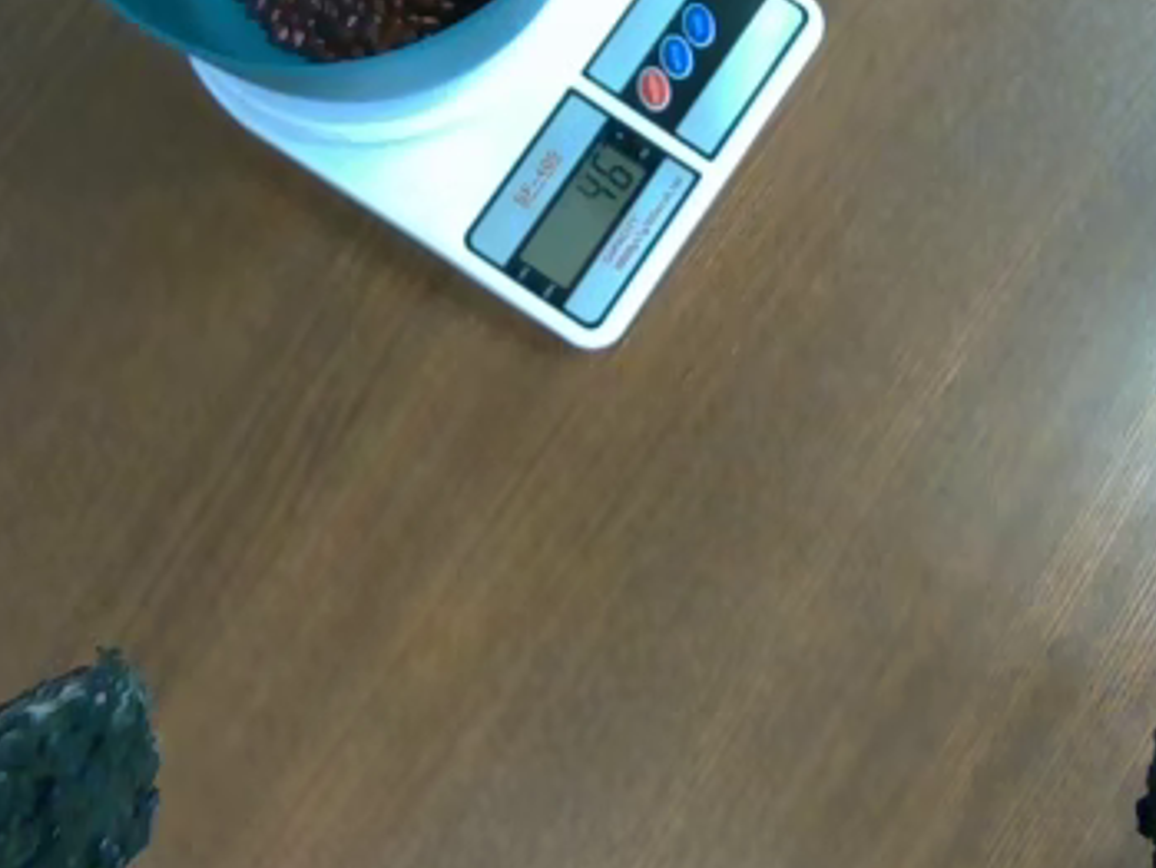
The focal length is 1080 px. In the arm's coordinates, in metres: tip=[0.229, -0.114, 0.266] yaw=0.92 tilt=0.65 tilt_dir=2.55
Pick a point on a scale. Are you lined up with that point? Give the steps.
Scale: pixel (548, 170)
Spot straight below the gripper: (697, 615)
Error right in the picture ≈ -0.054 m
Error up in the picture ≈ 0.151 m
Picture right, in the arm's axes = (cos(yaw), sin(yaw)) = (cos(0.92), sin(0.92)) = (0.606, 0.796)
Picture up, in the arm's axes = (-sin(yaw), cos(yaw)) = (-0.796, 0.606)
Move = error right × picture right + error up × picture up = -0.054 × (0.606, 0.796) + 0.151 × (-0.796, 0.606) = (-0.153, 0.049) m
Goal = tip + move = (0.229, -0.114) + (-0.153, 0.049) = (0.076, -0.065) m
Length of the move = √((-0.153)² + 0.049²) = 0.161 m
Lined up (within 0.02 m)? 0.161 ≥ 0.02, so no
